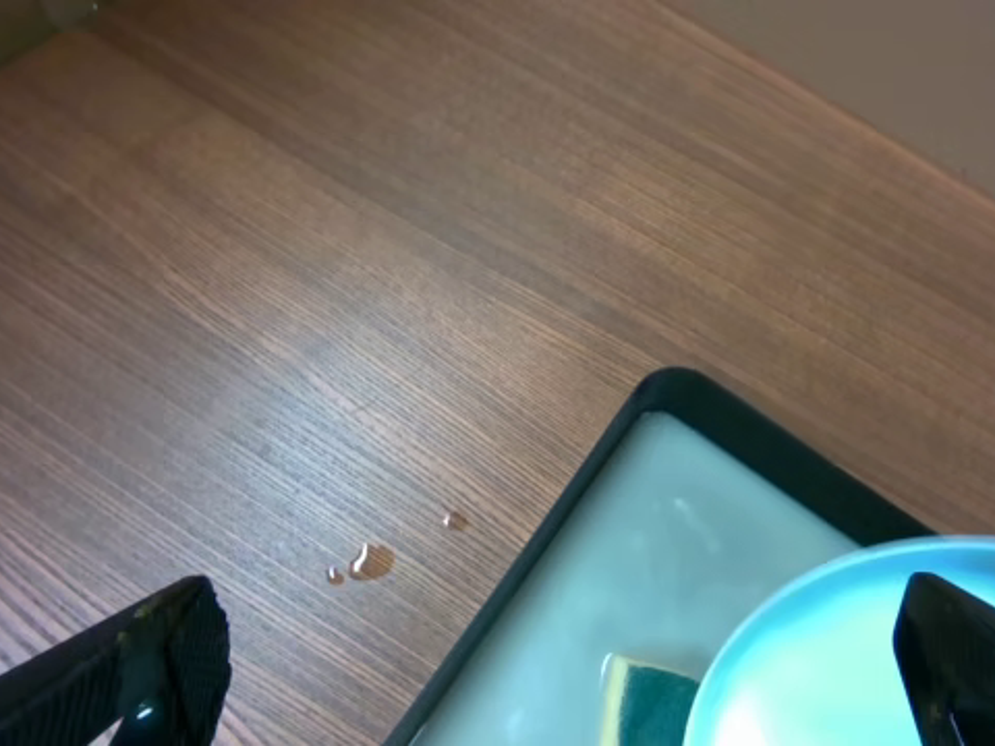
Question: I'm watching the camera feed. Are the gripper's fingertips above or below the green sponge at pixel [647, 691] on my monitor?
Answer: Above.

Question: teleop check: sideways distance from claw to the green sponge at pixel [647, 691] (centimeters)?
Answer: 3.5 cm right.

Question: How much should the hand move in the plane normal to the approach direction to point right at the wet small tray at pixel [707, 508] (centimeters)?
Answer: 7.2 cm right, 13.5 cm down.

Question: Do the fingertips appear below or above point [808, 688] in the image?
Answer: Above.

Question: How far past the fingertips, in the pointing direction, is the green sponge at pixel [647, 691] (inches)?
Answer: 4.6 in.

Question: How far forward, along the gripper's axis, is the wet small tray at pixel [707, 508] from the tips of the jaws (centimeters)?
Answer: 20.1 cm.

